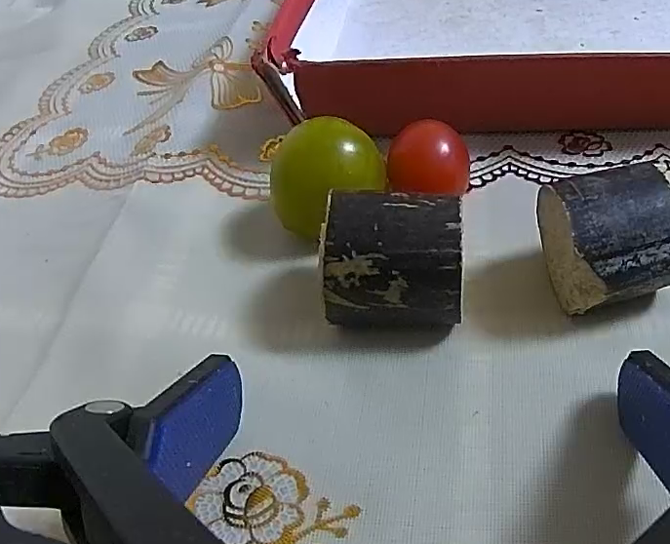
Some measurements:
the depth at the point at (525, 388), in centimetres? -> It's about 16.7 centimetres away.
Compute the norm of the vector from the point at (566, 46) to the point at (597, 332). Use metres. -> About 0.166 metres.
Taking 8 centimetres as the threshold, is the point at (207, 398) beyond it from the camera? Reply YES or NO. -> YES
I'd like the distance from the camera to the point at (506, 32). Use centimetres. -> Depth: 30.9 centimetres.
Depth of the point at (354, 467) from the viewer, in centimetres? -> That's 15.7 centimetres.
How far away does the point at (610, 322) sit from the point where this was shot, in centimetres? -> Around 17.8 centimetres.
